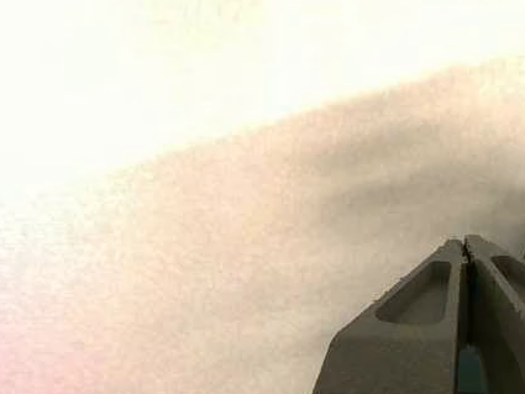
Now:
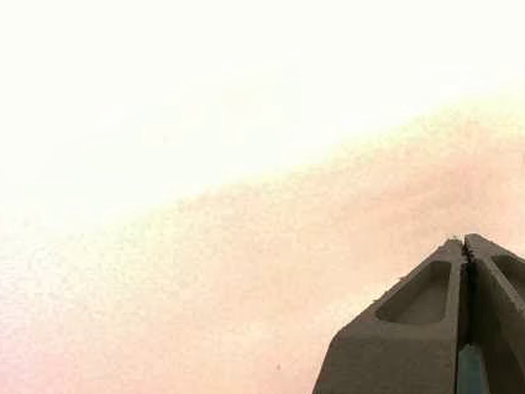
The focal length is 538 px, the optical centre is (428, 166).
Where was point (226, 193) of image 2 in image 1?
[140, 221]
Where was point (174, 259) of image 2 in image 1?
[66, 310]
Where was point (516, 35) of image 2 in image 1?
out of view
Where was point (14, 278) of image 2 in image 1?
out of view
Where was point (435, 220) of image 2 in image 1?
hidden
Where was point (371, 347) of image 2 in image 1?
on the gripper
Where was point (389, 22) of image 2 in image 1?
out of view
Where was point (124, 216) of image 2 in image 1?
out of view
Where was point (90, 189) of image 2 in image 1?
out of view
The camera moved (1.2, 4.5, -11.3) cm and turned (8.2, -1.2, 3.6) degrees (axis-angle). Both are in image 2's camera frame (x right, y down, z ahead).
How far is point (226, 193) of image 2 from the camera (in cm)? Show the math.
Match in image 1: (140, 221)
Lens distortion: small
Without the rotation = (140, 221) rotated by (-8.2, 1.2, -3.6) degrees = (153, 318)
Shift in y = 318 − 193 = 125 px
Pixels from centre = 318 − 166 = 152 px
Depth = (focal length × move down − pixels from centre × move ahead) / shift = (538 × 4.5 − 152 × (-11.3)) / 125 = (2421 − (-1717.6)) / 125 = 4138.6 / 125 = 33.1 cm
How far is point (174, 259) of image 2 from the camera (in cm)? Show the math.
Match in image 1: (66, 310)
Lens distortion: small
Without the rotation = (66, 310) rotated by (-8.2, 1.2, -3.6) degrees = (76, 417)
Shift in y = 417 − 259 = 158 px
Pixels from centre = 417 − 166 = 251 px
Depth = (focal length × move down − pixels from centre × move ahead) / shift = (538 × 4.5 − 251 × (-11.3)) / 158 = (2421 − (-2836.3)) / 158 = 5257.3 / 158 = 33.3 cm
